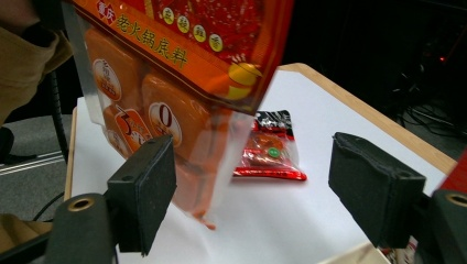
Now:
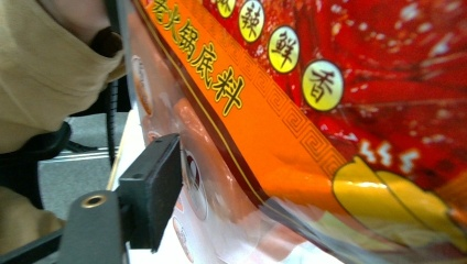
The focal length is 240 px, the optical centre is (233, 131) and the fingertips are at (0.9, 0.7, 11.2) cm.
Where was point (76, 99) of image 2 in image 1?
[18, 91]
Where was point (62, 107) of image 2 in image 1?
[4, 102]
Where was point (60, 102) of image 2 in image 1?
[2, 97]
